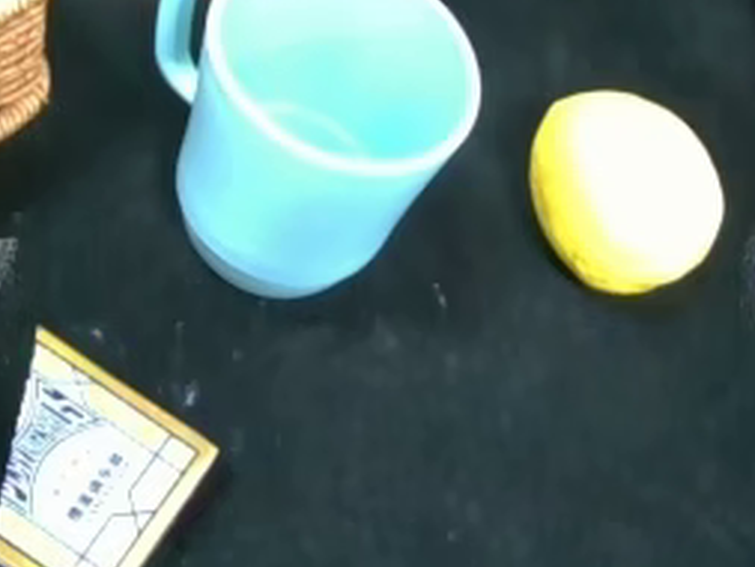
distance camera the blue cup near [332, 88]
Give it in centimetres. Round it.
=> Roughly 32 centimetres
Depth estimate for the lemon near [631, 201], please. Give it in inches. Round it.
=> Roughly 13 inches
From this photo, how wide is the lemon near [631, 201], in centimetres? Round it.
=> Roughly 6 centimetres
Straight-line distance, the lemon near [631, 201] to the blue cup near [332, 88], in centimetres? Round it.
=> Roughly 11 centimetres
